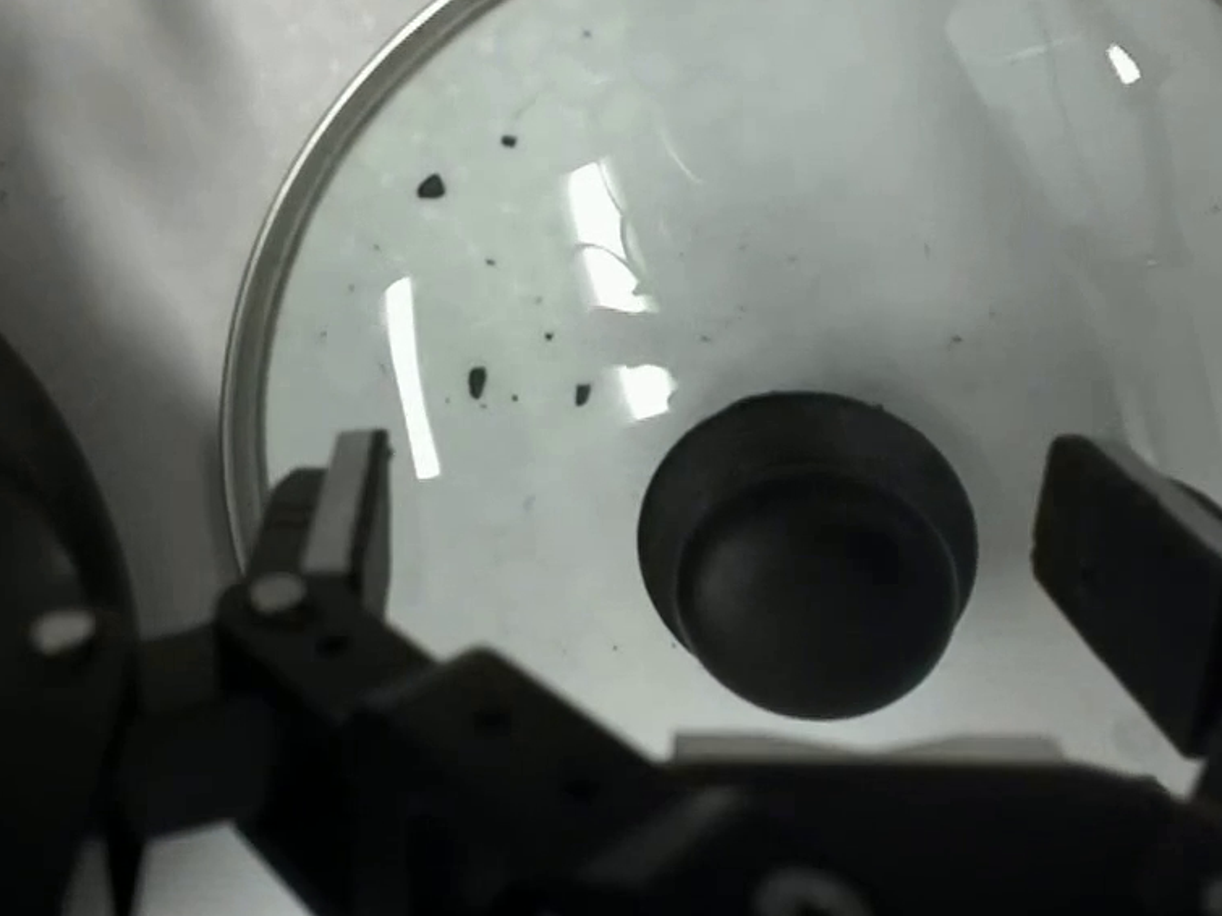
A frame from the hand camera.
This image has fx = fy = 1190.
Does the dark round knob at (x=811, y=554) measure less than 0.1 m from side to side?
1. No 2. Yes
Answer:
2.
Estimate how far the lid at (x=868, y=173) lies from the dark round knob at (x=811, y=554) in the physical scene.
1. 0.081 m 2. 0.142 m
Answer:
1.
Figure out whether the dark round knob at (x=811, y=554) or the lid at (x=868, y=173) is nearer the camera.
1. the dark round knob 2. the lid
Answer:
1.
